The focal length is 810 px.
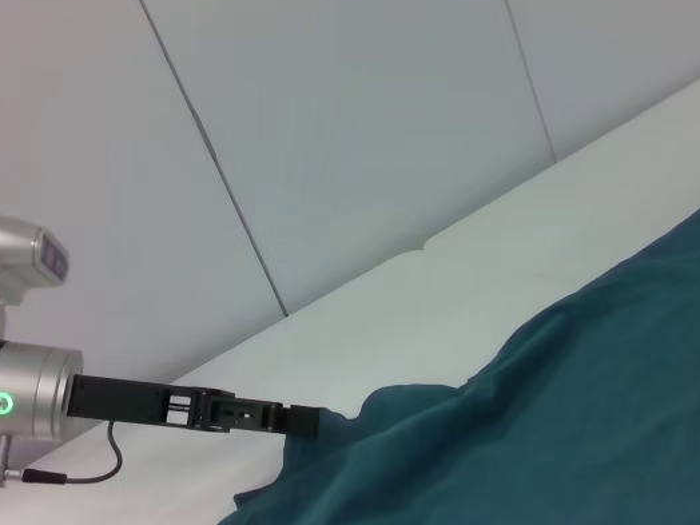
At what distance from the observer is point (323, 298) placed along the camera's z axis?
2.788 feet

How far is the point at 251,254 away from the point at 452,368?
31.1 centimetres

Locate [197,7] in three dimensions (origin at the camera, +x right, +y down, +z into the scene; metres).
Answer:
(-0.144, -0.242, 0.771)

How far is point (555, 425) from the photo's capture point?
0.474 meters

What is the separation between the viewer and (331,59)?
0.836m

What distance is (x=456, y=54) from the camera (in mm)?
894

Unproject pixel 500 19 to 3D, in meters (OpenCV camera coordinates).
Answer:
(0.169, -0.274, 0.909)

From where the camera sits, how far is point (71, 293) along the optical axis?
30.47 inches

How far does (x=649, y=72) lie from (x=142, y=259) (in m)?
0.661

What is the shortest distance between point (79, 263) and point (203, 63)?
22.4cm

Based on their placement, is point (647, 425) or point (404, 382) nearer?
point (647, 425)

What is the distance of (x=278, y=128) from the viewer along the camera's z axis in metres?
0.827

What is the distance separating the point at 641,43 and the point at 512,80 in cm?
19.5

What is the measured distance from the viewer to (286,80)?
821 mm

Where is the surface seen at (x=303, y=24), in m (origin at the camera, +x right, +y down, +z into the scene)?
(-0.046, -0.240, 0.816)

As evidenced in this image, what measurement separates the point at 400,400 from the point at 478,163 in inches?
17.25

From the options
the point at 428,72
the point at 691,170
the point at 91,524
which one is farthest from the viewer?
the point at 428,72

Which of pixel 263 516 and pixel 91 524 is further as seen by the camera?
pixel 91 524

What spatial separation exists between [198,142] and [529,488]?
0.498 m

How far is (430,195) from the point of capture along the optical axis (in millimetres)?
915

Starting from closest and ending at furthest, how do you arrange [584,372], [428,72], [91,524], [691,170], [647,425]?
[647,425], [584,372], [91,524], [691,170], [428,72]

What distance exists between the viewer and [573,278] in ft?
2.161

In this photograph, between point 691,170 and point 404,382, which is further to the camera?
point 691,170
